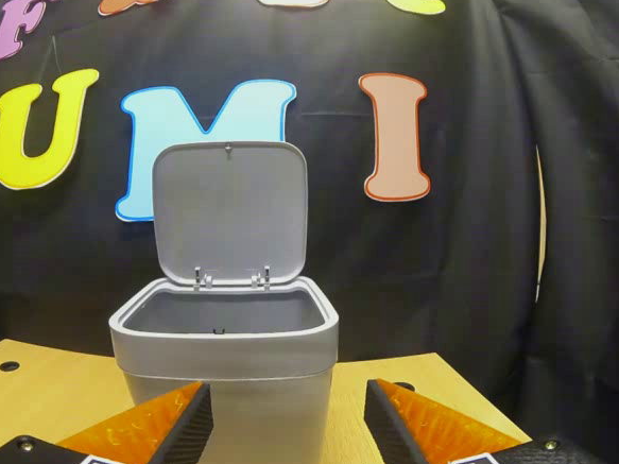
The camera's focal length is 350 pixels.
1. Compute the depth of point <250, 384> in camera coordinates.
23.8 centimeters
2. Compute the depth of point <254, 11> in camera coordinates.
58.6 centimeters
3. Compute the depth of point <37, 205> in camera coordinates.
54.2 centimeters
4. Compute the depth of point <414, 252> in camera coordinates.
69.2 centimeters
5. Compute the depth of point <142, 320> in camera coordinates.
30.9 centimeters
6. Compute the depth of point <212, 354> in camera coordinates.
22.9 centimeters
